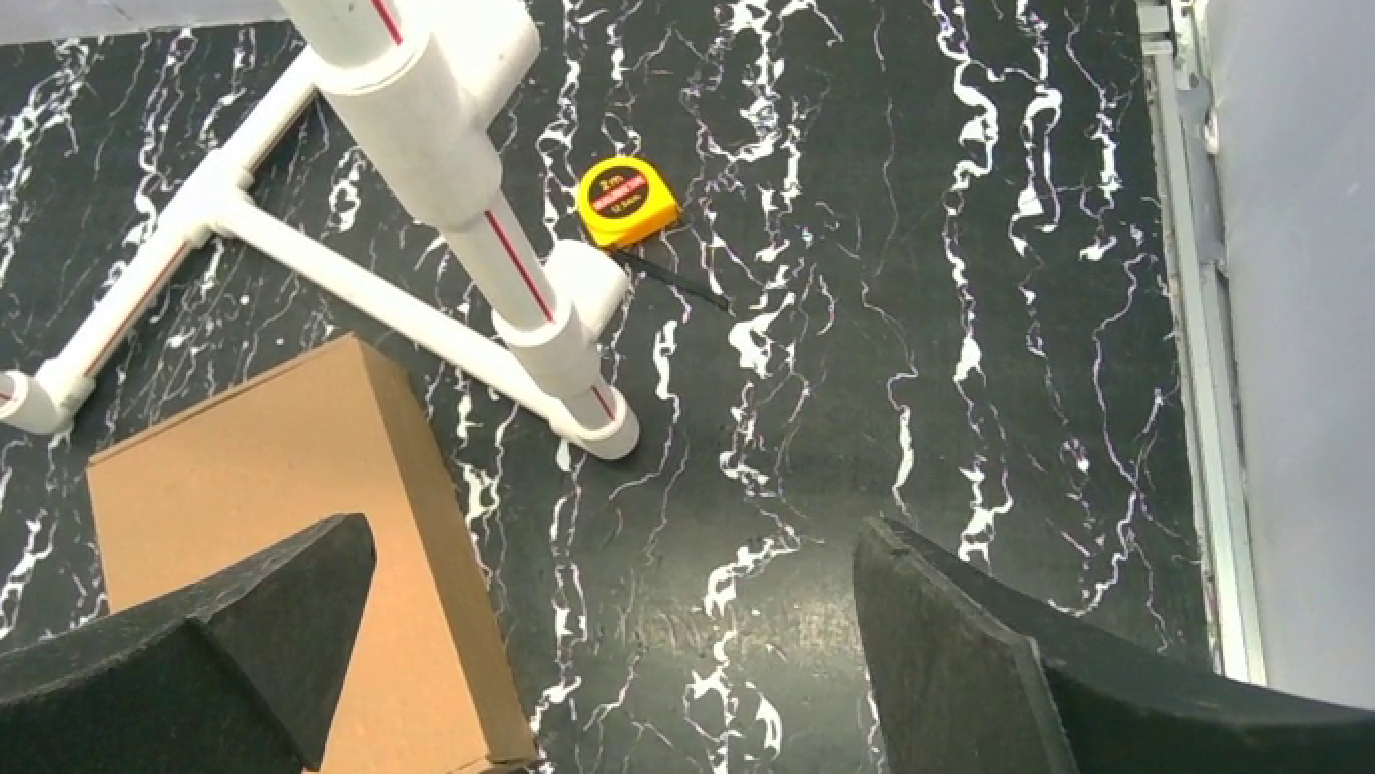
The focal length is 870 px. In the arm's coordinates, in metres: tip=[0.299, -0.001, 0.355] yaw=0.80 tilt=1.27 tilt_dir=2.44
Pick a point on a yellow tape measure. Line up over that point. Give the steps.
Yellow tape measure: pixel (628, 207)
Where the gripper would land: (766, 707)
Gap right in the picture ≈ -0.068 m
Gap up in the picture ≈ 0.305 m
Picture right, in the arm's axes = (cos(yaw), sin(yaw)) = (cos(0.80), sin(0.80)) = (0.697, 0.717)
Picture up, in the arm's axes = (-sin(yaw), cos(yaw)) = (-0.717, 0.697)
Move = gap right × picture right + gap up × picture up = -0.068 × (0.697, 0.717) + 0.305 × (-0.717, 0.697) = (-0.266, 0.164) m
Target = tip + move = (0.299, -0.001) + (-0.266, 0.164) = (0.033, 0.163) m
Distance to move = √((-0.266)² + 0.164²) = 0.312 m
Lined up to begin with (within 0.02 m)? 0.312 ≥ 0.02, so no
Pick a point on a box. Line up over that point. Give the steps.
Box: pixel (303, 448)
Where the gripper would land: (766, 707)
Gap right in the picture ≈ -0.248 m
Gap up in the picture ≈ 0.142 m
Picture right, in the arm's axes = (cos(yaw), sin(yaw)) = (cos(0.80), sin(0.80)) = (0.697, 0.717)
Picture up, in the arm's axes = (-sin(yaw), cos(yaw)) = (-0.717, 0.697)
Move = gap right × picture right + gap up × picture up = -0.248 × (0.697, 0.717) + 0.142 × (-0.717, 0.697) = (-0.275, -0.079) m
Target = tip + move = (0.299, -0.001) + (-0.275, -0.079) = (0.024, -0.080) m
Distance to move = √((-0.275)² + (-0.079)²) = 0.286 m
Lined up to begin with (within 0.02 m)? 0.286 ≥ 0.02, so no
